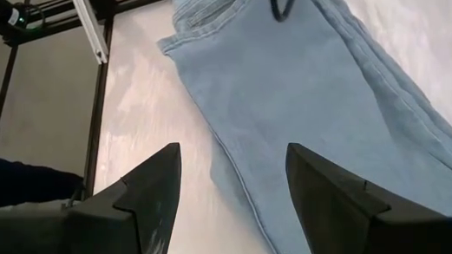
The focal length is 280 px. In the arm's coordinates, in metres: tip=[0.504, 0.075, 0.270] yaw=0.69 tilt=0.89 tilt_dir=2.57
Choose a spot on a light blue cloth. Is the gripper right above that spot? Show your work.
Light blue cloth: at (294, 81)
Where the gripper would land: (294, 219)
Gap right in the image ≈ 0.023 m
Gap up in the image ≈ 0.169 m
Image right, in the arm's axes = (cos(yaw), sin(yaw)) = (cos(0.69), sin(0.69)) = (0.771, 0.637)
Image up, in the arm's axes = (-sin(yaw), cos(yaw)) = (-0.637, 0.771)
Move = gap right × image right + gap up × image up = 0.023 × (0.771, 0.637) + 0.169 × (-0.637, 0.771) = (-0.090, 0.145) m
Goal = tip + move = (0.504, 0.075) + (-0.090, 0.145) = (0.414, 0.220) m
Length of the move = √((-0.090)² + 0.145²) = 0.171 m
Lined up (within 0.02 m)? 0.171 ≥ 0.02, so no
